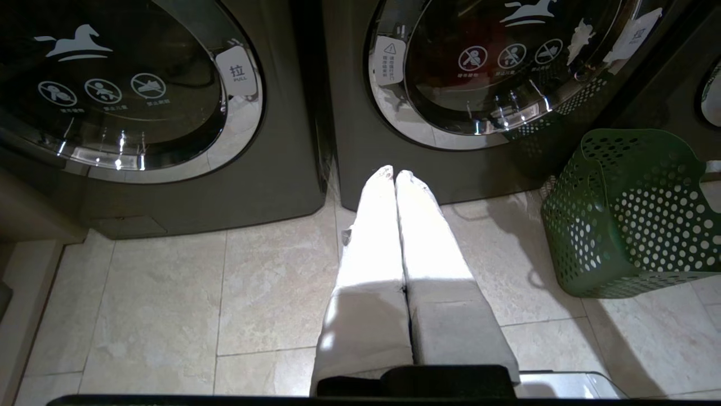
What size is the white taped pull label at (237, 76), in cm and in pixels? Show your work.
Real span ≈ 8.8 cm
Edges: (228, 49), (245, 95)
Span in the image = √((245 - 228)² + (95 - 49)²) = 49 px
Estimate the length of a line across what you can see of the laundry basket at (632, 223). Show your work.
Real span ≈ 39.5 cm
Edges: (610, 130), (649, 290)
Span in the image = √((649 - 610)² + (290 - 130)²) = 165 px
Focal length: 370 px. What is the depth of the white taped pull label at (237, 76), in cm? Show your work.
Depth = focal length · real span / span in the image = 370 · 8.8 / 49 = 66.4 cm
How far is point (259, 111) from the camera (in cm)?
73.6
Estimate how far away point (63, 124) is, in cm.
70.0
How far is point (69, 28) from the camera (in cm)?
55.4
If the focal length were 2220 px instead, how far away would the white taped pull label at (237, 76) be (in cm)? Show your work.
Depth = focal length · real span / span in the image = 2220 · 8.8 / 49 = 398.7 cm
